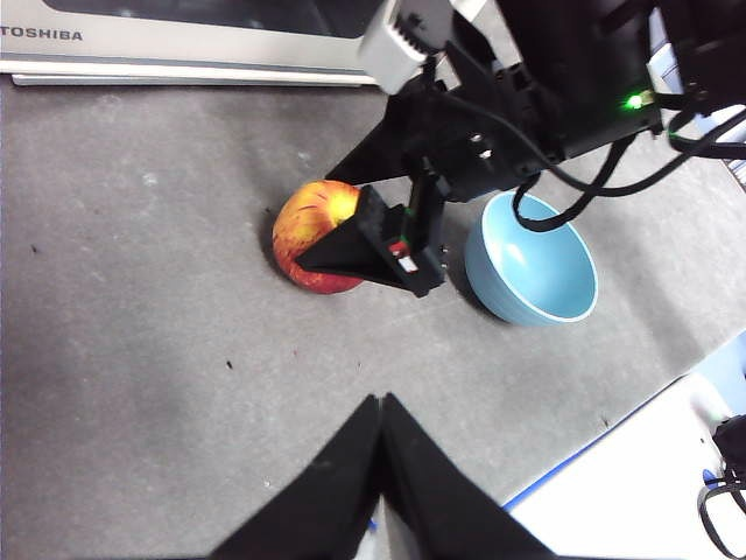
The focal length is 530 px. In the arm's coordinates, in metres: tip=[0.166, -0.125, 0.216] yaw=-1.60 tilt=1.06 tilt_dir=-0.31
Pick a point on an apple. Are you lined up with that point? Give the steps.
Apple: at (314, 221)
Going straight down, the gripper lands at: (210, 553)
Gap right in the image ≈ 0.016 m
Gap up in the image ≈ 0.173 m
Image right, in the arm's axes = (cos(yaw), sin(yaw)) = (cos(-1.60), sin(-1.60)) = (-0.029, -1.000)
Image up, in the arm's axes = (-sin(yaw), cos(yaw)) = (1.000, -0.029)
Move = gap right · image right + gap up · image up = 0.016 · (-0.029, -1.000) + 0.173 · (1.000, -0.029) = (0.173, -0.021) m
Goal = tip + move = (0.166, -0.125) + (0.173, -0.021) = (0.339, -0.146) m
Length of the move = √(0.173² + (-0.021)²) = 0.174 m
Lined up (within 0.02 m)? 0.174 ≥ 0.02, so no
